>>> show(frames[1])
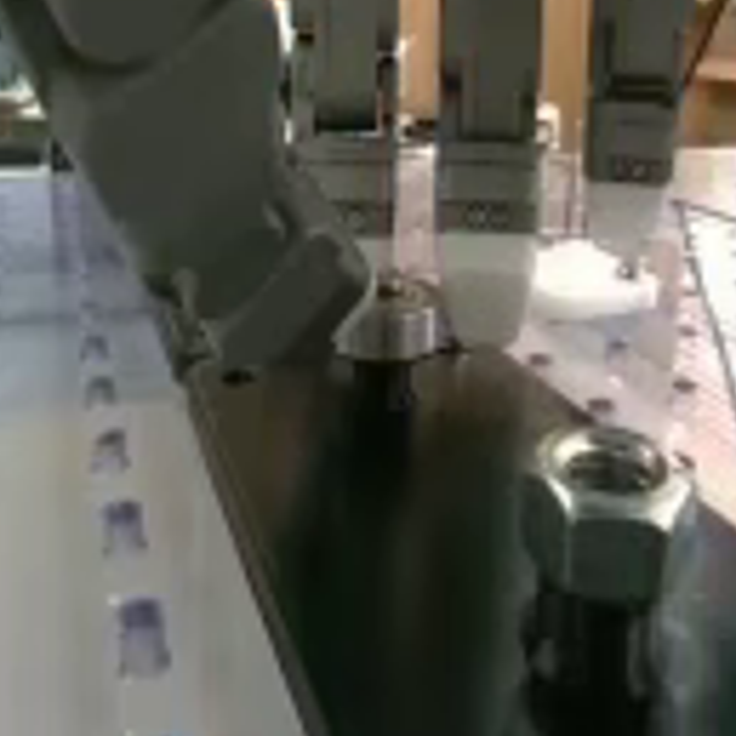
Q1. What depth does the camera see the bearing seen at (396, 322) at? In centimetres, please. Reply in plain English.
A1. 14.3 centimeters.

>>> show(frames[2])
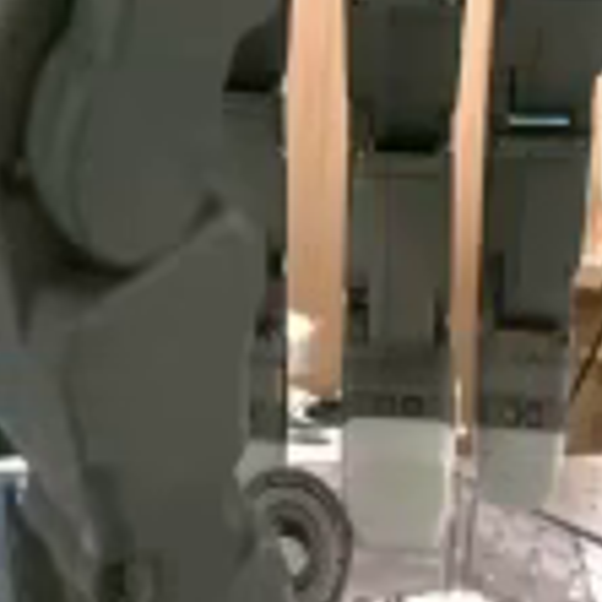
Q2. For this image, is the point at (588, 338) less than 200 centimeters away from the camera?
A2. No.

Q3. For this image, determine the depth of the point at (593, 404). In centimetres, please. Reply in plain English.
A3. It's about 303.3 centimeters away.

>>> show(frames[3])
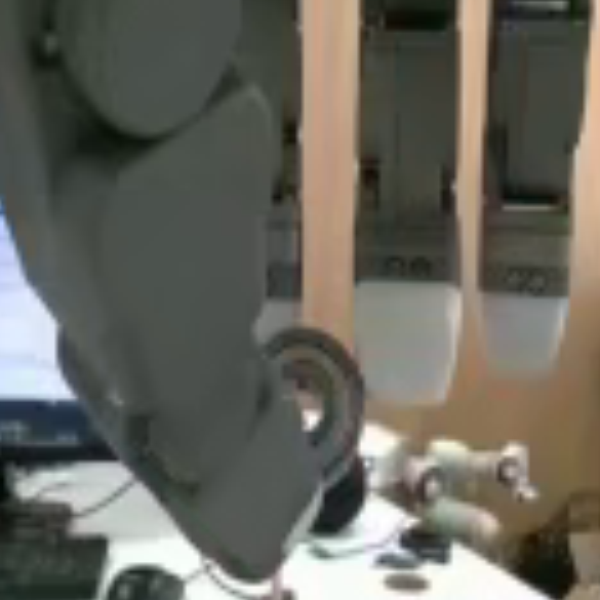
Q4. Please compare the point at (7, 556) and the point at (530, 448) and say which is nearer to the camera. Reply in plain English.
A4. The point at (7, 556) is closest.

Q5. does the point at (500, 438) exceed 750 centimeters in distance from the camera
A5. No.

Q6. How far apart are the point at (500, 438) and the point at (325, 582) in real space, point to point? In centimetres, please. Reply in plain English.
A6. roughly 232.4 centimeters

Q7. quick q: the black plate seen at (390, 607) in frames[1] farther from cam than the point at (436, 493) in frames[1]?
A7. No.

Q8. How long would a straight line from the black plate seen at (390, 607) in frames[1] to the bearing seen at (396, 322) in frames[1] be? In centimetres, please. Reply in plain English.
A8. Best guess: 4.9 centimeters.

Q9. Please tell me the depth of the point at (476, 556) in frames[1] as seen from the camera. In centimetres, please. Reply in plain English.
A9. That's 11.3 centimeters.

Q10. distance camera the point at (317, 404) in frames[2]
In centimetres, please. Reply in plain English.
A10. I'd say 102.5 centimeters.

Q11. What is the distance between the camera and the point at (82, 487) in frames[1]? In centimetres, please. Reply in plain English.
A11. Maybe 14.4 centimeters.

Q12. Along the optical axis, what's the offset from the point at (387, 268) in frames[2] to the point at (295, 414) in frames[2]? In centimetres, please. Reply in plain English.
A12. Roughly 85.3 centimeters farther from the camera.

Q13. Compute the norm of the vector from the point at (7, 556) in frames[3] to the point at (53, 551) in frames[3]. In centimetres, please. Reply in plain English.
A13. I'd say 5.0 centimeters.

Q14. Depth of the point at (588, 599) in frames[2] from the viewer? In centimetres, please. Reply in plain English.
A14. Depth: 26.1 centimeters.

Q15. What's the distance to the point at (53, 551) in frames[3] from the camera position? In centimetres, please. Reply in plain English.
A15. 88.6 centimeters from the camera.

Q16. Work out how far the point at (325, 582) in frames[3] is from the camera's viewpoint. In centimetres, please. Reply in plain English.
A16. The point at (325, 582) in frames[3] sits about 86.8 centimeters away.

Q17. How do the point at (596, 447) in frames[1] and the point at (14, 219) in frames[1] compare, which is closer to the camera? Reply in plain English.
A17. Closer: the point at (596, 447) in frames[1]

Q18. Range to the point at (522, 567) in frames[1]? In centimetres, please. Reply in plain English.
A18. The point at (522, 567) in frames[1] sits about 11.0 centimeters away.

